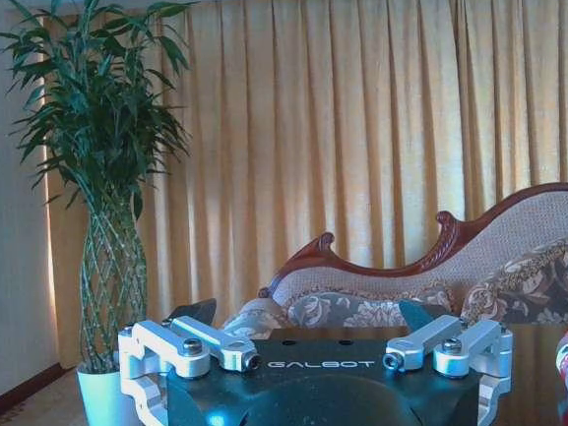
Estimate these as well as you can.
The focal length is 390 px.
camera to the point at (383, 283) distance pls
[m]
1.766m.
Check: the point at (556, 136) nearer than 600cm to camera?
Yes.
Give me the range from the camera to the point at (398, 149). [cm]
Roughly 233.5cm.
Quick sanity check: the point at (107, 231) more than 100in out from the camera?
No.
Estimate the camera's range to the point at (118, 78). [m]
Roughly 1.903m.
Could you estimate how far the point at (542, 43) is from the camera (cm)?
Approximately 227.3cm.
